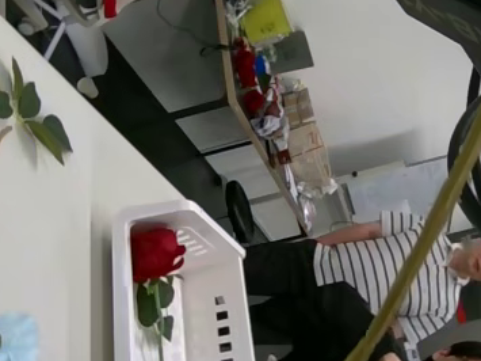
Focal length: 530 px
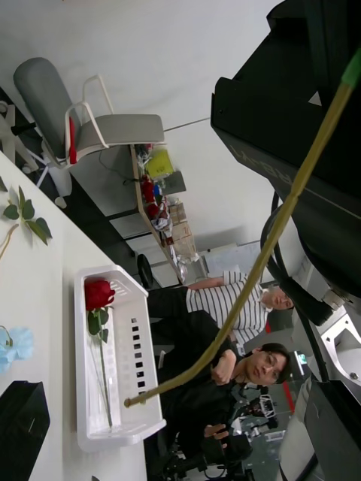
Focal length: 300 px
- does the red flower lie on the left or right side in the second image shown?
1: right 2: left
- 2
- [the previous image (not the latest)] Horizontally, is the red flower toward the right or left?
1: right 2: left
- 2
